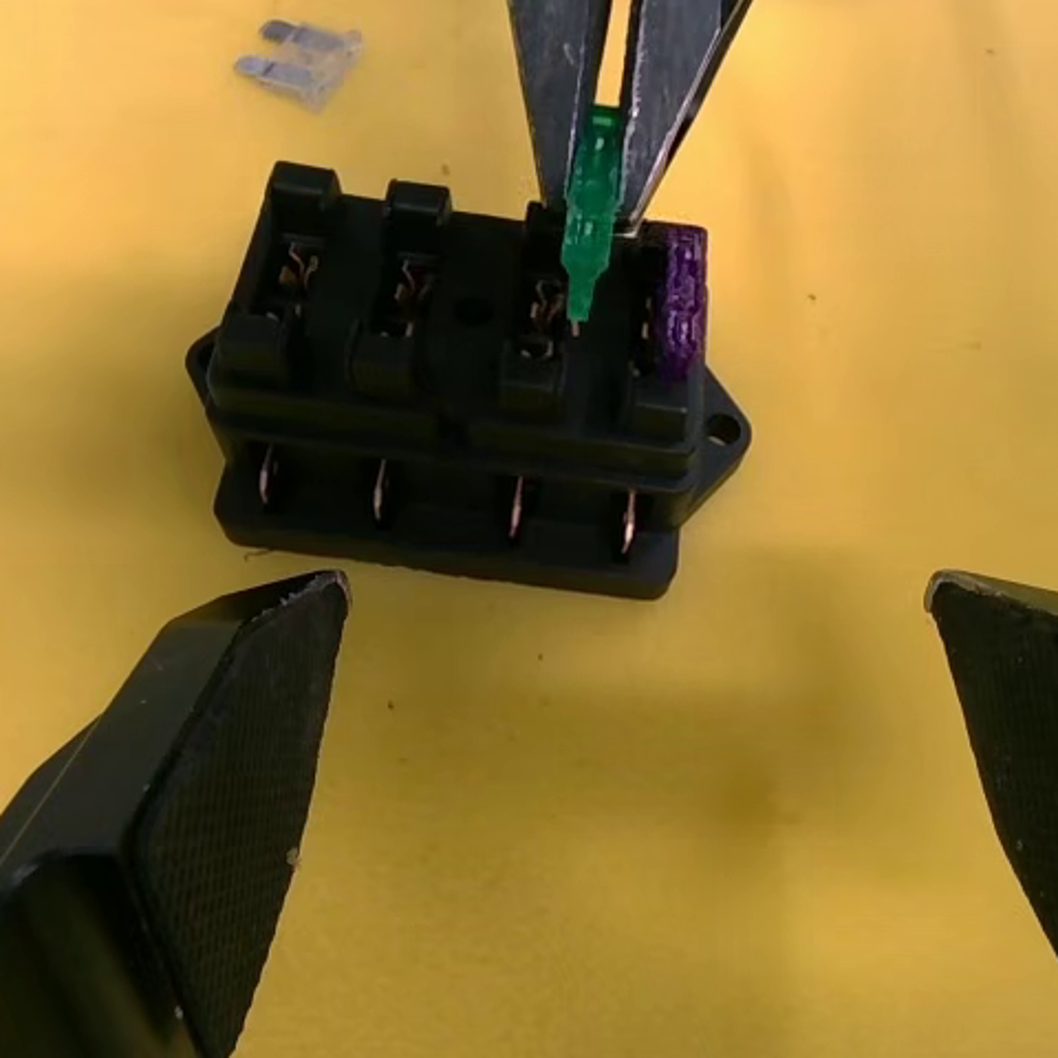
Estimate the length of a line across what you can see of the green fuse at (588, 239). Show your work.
Actual span ≈ 2.3 cm
Edge pixels: (581, 323), (601, 106)
Span in the image = √((601 − 581)² + (323 − 106)²) = 218 px
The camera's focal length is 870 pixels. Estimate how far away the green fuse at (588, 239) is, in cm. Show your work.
Depth = focal length × actual span / span in the image = 870 × 2.3 / 218 = 9.2 cm
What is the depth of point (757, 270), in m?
0.15
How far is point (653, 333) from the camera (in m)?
0.11
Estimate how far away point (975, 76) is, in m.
0.18
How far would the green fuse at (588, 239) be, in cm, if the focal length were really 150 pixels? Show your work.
Depth = focal length × actual span / span in the image = 150 × 2.3 / 218 = 1.6 cm
